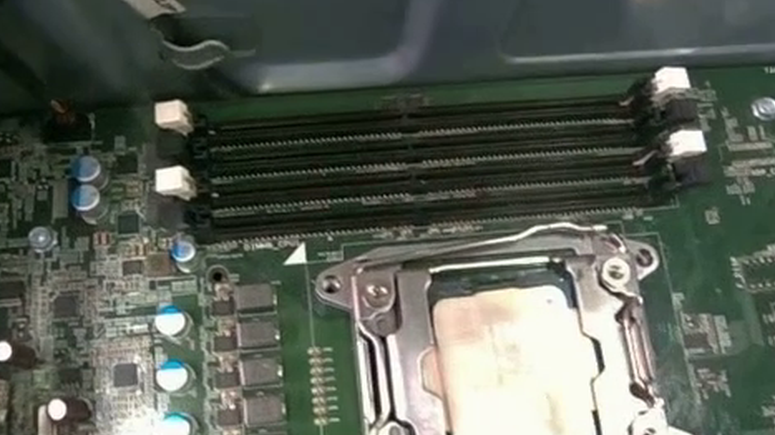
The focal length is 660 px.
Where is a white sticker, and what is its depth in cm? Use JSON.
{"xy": [151, 4], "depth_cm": 16.5}
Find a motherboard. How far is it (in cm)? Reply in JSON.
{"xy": [580, 311], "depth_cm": 18.7}
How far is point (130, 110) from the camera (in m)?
0.205
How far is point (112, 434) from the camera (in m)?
0.179
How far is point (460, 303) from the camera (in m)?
0.184
